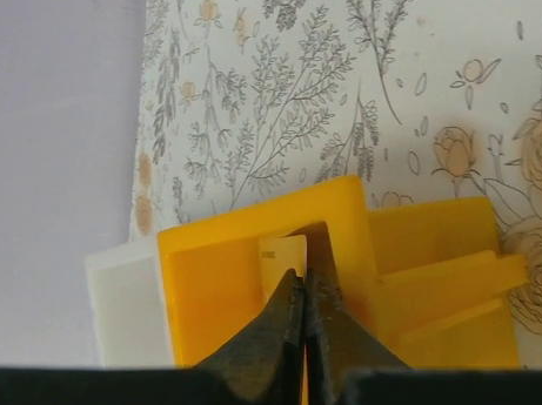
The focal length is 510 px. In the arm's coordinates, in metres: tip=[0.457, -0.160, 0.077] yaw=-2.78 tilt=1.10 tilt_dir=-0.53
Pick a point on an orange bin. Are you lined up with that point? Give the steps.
Orange bin: at (219, 284)
Spot straight below the gripper: (457, 253)
Gap right in the picture ≈ -0.066 m
Gap up in the picture ≈ -0.014 m
Picture right, in the arm's axes = (cos(yaw), sin(yaw)) = (cos(-2.78), sin(-2.78)) = (-0.935, -0.354)
Picture up, in the arm's axes = (-sin(yaw), cos(yaw)) = (0.354, -0.935)
Move = gap right * picture right + gap up * picture up = -0.066 * (-0.935, -0.354) + (-0.014) * (0.354, -0.935) = (0.057, 0.036) m
Goal = tip + move = (0.457, -0.160) + (0.057, 0.036) = (0.514, -0.124) m
Length of the move = sqrt(0.057^2 + 0.036^2) = 0.067 m
Lined up (within 0.02 m)? 0.067 >= 0.02, so no
